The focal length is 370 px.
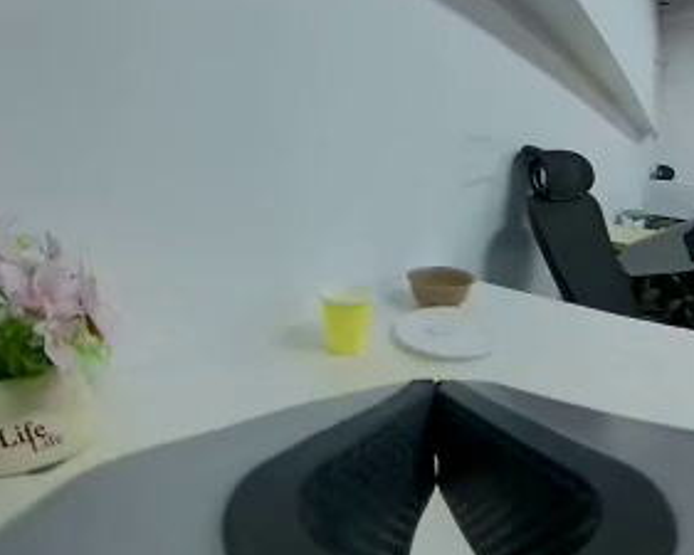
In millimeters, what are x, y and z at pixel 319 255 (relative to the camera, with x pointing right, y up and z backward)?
(-41, 32, -563)

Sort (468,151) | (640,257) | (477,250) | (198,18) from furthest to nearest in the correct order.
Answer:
(477,250) → (468,151) → (198,18) → (640,257)

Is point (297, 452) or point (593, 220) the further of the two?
point (593, 220)

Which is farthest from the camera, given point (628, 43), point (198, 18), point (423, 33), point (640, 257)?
point (628, 43)

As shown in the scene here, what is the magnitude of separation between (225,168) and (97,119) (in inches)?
5.99

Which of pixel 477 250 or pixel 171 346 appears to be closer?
pixel 171 346

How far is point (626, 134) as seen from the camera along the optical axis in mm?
2065

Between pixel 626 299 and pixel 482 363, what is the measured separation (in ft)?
2.84

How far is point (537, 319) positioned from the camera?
548mm

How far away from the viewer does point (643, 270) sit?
0.659 ft

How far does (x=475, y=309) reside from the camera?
1.955 feet

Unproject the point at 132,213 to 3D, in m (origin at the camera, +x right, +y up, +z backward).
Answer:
(-0.232, 0.060, -0.385)

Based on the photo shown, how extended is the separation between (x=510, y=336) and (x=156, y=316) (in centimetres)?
45.6

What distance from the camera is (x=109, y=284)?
0.39 metres

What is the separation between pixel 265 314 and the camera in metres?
0.53

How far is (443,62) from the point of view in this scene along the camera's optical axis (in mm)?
632

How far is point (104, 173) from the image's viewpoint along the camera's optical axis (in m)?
0.35

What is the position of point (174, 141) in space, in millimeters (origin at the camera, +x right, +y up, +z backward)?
(-196, 141, -389)

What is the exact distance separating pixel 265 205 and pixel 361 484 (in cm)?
43.8

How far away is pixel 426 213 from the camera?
0.71 metres

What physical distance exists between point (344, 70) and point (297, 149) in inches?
5.69

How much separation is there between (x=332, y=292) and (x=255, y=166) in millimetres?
187
